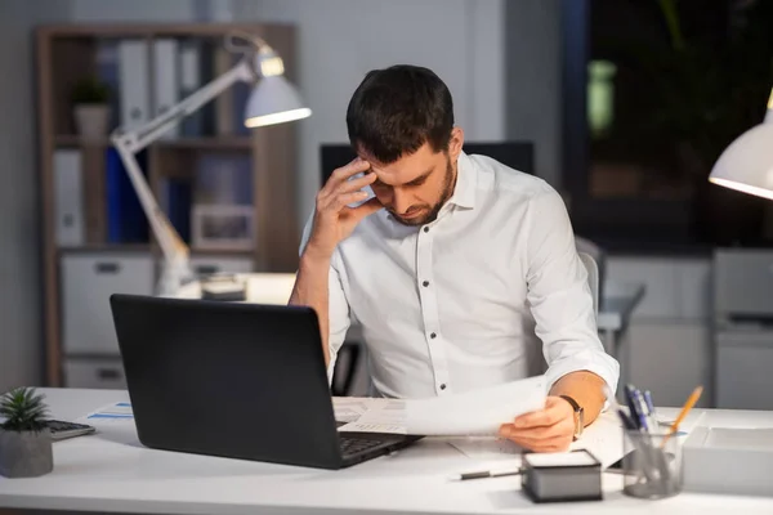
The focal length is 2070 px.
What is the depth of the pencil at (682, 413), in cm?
302.5
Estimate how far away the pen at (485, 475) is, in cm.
292.9
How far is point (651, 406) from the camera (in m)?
2.934
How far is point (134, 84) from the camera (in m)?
7.529
